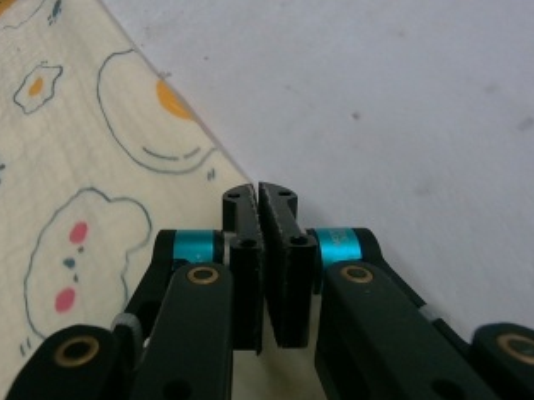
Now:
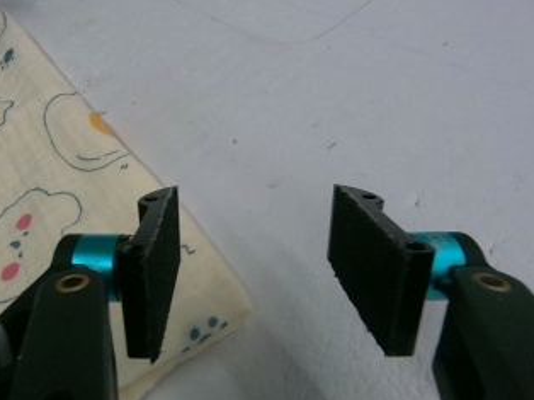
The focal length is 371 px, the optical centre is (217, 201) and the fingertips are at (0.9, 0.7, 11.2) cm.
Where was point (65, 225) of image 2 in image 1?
[130, 246]
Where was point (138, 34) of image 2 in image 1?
out of view
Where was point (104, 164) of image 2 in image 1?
[184, 168]
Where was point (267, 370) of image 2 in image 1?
out of view
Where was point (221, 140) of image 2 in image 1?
[336, 113]
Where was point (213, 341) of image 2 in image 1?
out of view
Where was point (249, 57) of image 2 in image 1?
out of view
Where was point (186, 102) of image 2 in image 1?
[280, 56]
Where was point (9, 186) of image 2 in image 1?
[59, 180]
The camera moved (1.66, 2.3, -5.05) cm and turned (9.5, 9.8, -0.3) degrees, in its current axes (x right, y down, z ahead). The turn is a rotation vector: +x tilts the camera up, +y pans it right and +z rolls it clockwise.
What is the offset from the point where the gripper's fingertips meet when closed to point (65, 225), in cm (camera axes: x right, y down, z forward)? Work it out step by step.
In image 1: (130, 246)
Lens distortion: small
Corrected for the turn = (130, 246) rotated by (-9.5, -9.8, 0.3) degrees = (54, 314)
Shift in y = 314 - 225 = 89 px
Pixels from centre = 314 - 201 = 113 px
Depth = (focal length * move down - pixels from centre * move ahead) / shift = (371 * 2.3 - 113 * (-5.05)) / 89 = (853.3 - (-570.65)) / 89 = 1423.95 / 89 = 16.0 cm
Right of the camera = (x - centre x) * depth / focal length = (65 - 217) * 16.0 / 371 = -6.6 cm
Down from the camera = (y - centre y) * depth / focal length = (225 - 201) * 16.0 / 371 = 1.0 cm
Offset = (right, down, depth) - fingertips = (-6.6, 1.0, 16.0) - (0.9, 0.7, 11.2) = (-7.5, 0.3, 4.8) cm
Is that point where the fingertips would close? no
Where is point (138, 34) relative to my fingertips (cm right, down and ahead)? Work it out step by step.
In image 1: out of view, so can't triangulate
Depth by eye ≈ 24.5 cm
Right of the camera = (x - centre x) * depth / focal length = (138 - 217) * 24.5 / 371 = -5.2 cm
Down from the camera = (y - centre y) * depth / focal length = (34 - 201) * 24.5 / 371 = -11.0 cm
Offset = (right, down, depth) - fingertips = (-5.2, -11.0, 24.5) - (0.9, 0.7, 11.2) = (-6.1, -11.7, 13.3) cm
Is that point where the fingertips would close? no
